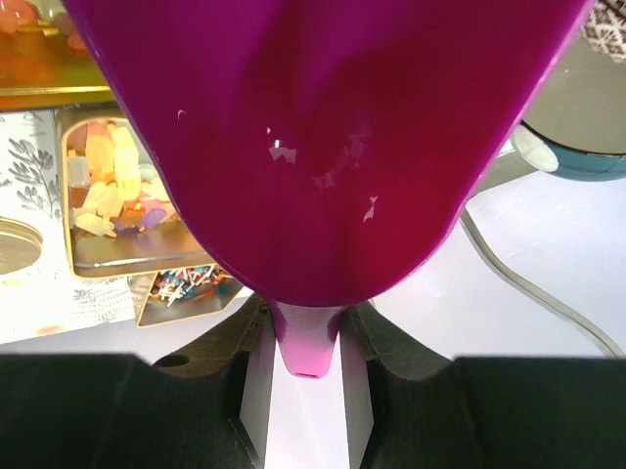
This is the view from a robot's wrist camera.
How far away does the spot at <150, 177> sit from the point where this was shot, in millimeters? 283 mm.
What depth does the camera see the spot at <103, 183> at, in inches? 10.2 in.
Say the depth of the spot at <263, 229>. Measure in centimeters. 8.8 cm.
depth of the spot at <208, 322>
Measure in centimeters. 69.0 cm.
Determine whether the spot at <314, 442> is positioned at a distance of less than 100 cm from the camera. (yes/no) Yes.
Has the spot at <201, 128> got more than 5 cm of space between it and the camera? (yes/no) Yes.
